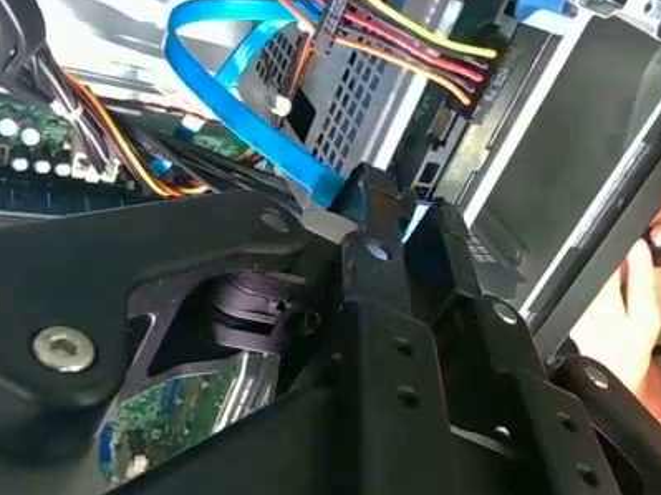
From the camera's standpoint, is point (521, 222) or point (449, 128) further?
point (521, 222)

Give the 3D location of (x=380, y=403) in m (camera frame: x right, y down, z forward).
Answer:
(0.006, 0.018, 0.077)

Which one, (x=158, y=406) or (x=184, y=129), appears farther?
(x=158, y=406)

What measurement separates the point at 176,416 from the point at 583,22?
0.331m

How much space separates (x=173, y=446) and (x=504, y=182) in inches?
10.68

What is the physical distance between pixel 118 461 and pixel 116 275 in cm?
39.7

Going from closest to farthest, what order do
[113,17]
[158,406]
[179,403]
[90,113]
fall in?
1. [90,113]
2. [113,17]
3. [179,403]
4. [158,406]

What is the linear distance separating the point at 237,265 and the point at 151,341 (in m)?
0.018

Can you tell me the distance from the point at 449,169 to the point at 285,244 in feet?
0.387

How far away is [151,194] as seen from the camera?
0.326m

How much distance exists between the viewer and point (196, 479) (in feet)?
0.219

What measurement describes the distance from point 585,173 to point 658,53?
48 millimetres

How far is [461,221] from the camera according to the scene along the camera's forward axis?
155 mm

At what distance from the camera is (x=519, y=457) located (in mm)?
87

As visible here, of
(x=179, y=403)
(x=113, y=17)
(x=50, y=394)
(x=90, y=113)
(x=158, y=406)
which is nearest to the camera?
(x=50, y=394)

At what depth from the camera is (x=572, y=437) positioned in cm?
8.7

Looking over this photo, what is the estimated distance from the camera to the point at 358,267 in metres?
0.112

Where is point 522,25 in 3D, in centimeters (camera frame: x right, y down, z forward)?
(5.5, -6.4, 18.7)

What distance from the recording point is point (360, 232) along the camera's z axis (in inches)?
4.99

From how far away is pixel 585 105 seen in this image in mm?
253

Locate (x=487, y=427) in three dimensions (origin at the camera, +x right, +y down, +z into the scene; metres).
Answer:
(0.024, 0.027, 0.098)

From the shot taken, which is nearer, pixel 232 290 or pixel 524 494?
pixel 524 494

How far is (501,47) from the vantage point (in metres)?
0.181
